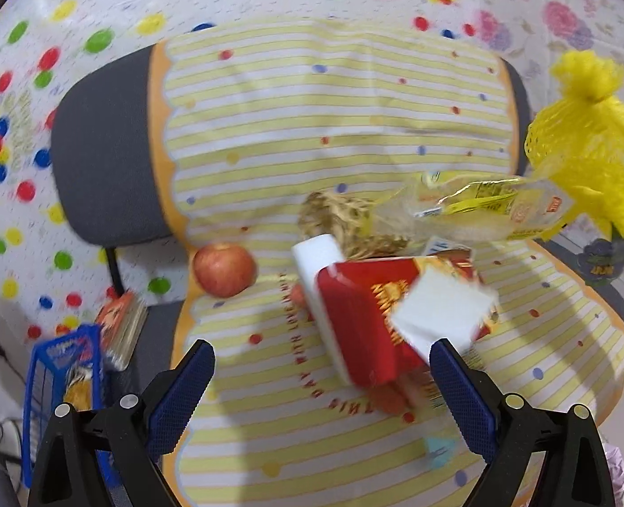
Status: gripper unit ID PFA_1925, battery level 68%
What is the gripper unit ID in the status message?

PFA_1925

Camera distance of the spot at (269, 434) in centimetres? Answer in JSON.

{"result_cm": 18.0}

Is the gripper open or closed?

The gripper is open, with its two fingers apart.

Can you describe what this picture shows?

A two-fingered gripper reaches toward a chair draped with a printed cloth, on which lie a round reddish fruit, a red and white container and some crinkly plastic packaging.

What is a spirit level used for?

It is used to check whether a surface is perfectly horizontal or vertical.

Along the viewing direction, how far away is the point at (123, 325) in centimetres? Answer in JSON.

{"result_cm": 26.0}

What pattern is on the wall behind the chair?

It has a pattern of multicolored dots on a white background.

